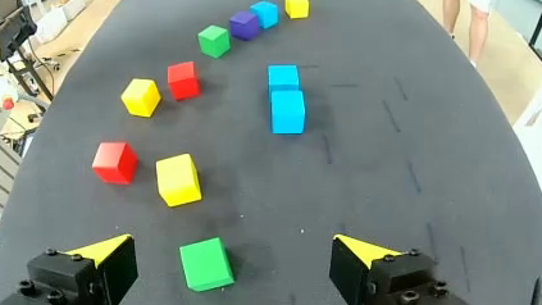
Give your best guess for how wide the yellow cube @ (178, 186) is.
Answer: 33 mm
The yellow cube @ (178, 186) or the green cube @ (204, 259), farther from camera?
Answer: the yellow cube
